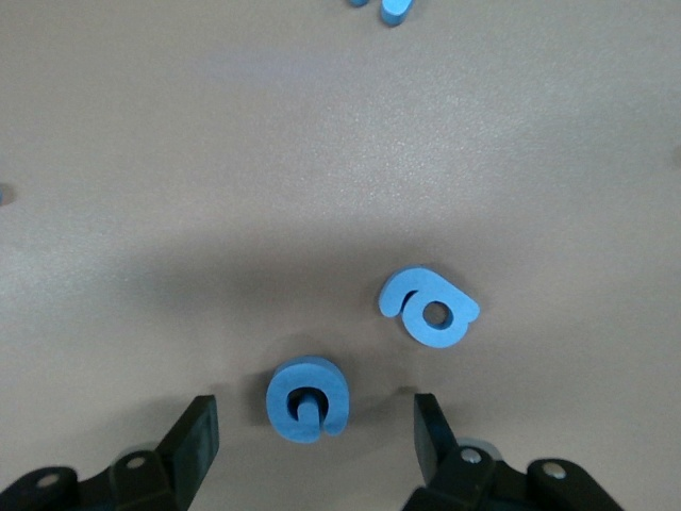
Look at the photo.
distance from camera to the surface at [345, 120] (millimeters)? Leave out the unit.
147
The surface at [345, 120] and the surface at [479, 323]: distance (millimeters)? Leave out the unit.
89
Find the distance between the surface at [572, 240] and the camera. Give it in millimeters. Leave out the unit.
148
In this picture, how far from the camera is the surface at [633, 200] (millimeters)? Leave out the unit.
146
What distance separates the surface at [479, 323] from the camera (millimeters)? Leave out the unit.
153
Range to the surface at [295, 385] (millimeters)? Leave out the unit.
150
